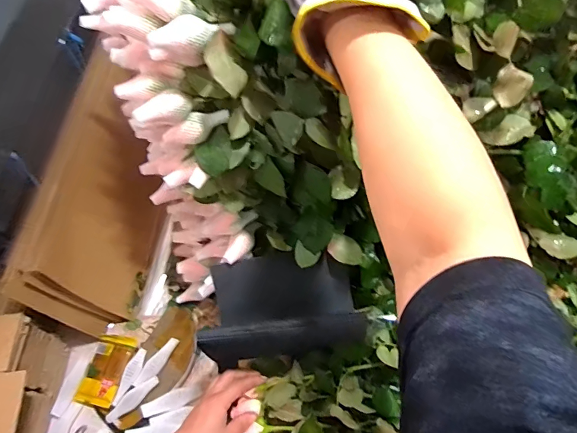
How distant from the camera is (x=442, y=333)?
0.203 meters

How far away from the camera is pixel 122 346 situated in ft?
2.181

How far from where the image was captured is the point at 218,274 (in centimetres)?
63.2

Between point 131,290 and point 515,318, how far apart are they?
67.1 centimetres

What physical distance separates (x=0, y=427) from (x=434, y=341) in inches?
21.65

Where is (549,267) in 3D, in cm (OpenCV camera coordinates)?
(44.5, 8.6, 67.6)

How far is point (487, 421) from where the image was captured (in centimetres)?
17.1

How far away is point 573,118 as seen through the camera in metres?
0.586

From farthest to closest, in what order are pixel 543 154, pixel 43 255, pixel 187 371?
pixel 187 371, pixel 43 255, pixel 543 154

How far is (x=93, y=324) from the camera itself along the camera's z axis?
2.254 ft

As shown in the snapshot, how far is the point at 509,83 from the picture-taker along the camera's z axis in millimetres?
446

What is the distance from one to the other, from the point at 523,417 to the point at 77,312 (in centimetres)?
65.8

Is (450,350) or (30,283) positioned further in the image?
(30,283)

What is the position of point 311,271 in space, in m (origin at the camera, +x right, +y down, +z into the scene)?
(0.035, 0.087, 0.620)

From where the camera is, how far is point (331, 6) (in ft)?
0.930

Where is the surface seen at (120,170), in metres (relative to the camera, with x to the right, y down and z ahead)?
(-0.316, -0.086, 0.745)

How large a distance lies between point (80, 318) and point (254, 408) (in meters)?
0.333

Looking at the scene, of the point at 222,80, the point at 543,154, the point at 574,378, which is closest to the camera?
the point at 574,378

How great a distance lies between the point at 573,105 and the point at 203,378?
711mm

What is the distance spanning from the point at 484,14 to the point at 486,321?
447 millimetres

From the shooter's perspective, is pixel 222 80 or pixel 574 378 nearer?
pixel 574 378

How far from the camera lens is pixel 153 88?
447mm

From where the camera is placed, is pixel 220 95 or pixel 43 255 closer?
pixel 220 95
